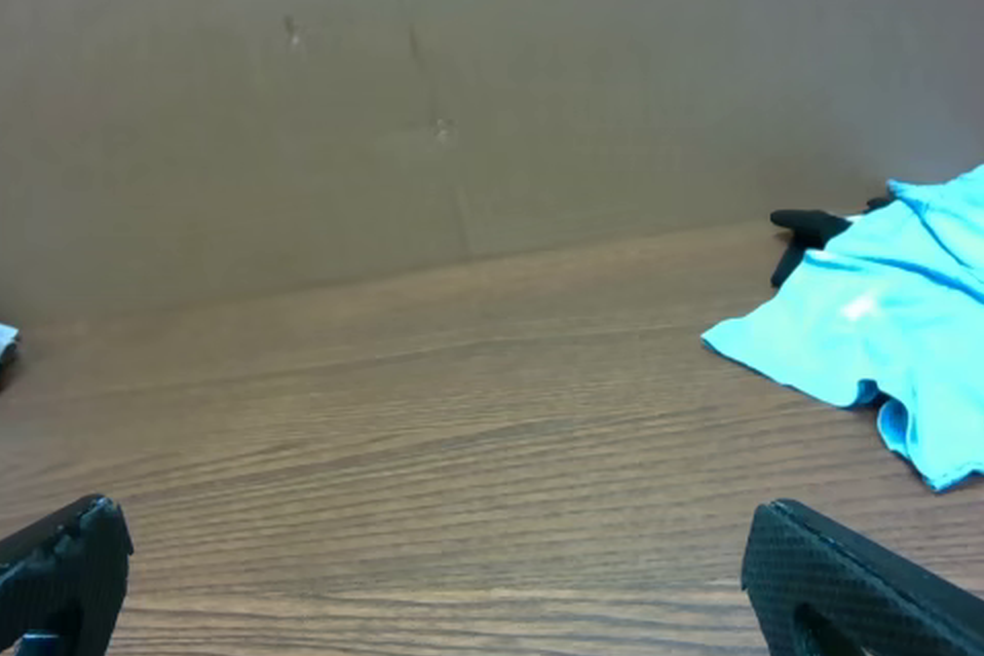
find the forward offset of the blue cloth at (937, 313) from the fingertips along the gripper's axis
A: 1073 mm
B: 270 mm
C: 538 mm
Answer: B: 270 mm
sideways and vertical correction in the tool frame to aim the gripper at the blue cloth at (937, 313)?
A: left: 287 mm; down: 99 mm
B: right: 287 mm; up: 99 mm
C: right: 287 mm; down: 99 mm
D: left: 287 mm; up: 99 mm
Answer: C: right: 287 mm; down: 99 mm
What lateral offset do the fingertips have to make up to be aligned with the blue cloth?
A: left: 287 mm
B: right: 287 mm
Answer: B: right: 287 mm
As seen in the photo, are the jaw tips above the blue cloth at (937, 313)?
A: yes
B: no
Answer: B: no
